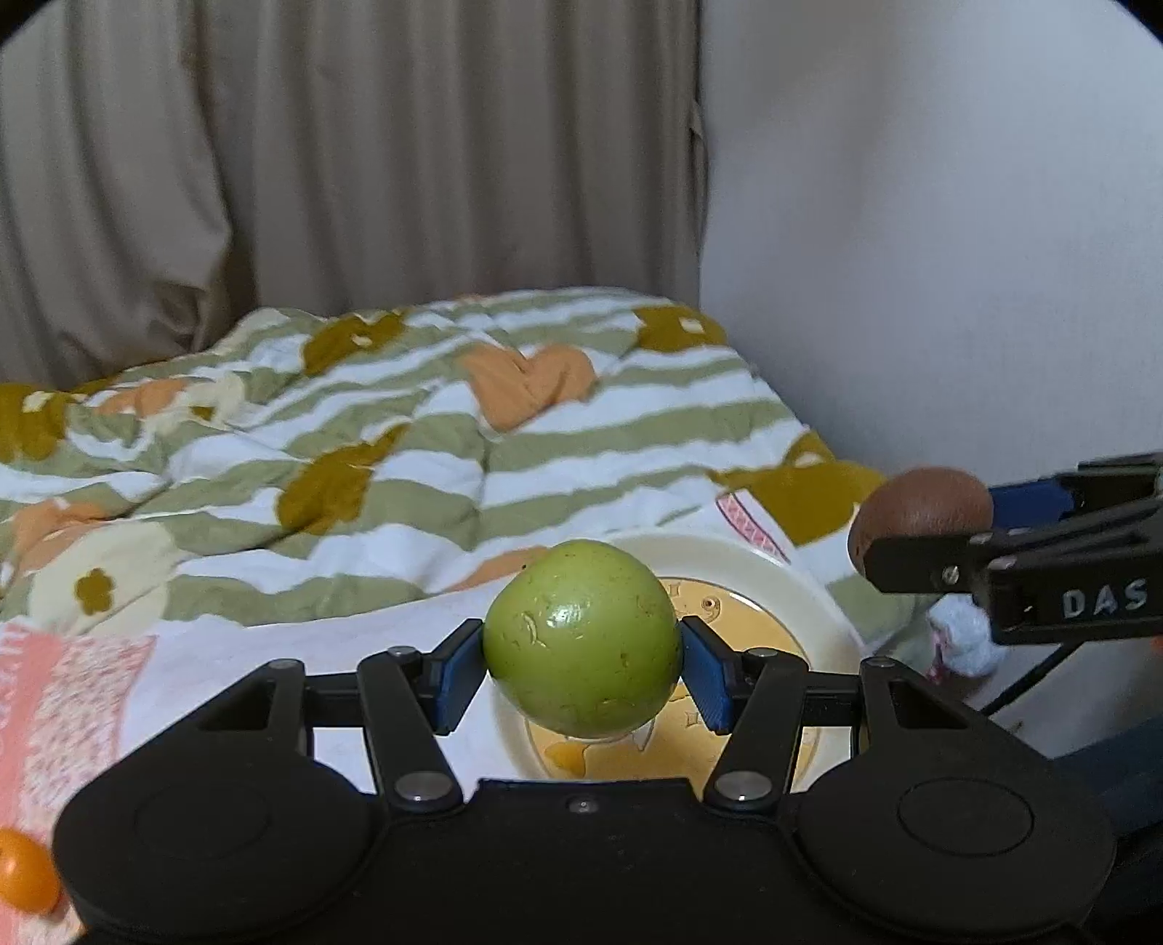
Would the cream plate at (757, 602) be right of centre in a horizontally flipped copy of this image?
no
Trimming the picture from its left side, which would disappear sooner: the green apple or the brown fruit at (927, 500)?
the green apple
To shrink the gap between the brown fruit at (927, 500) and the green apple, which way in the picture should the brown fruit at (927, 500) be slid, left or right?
left
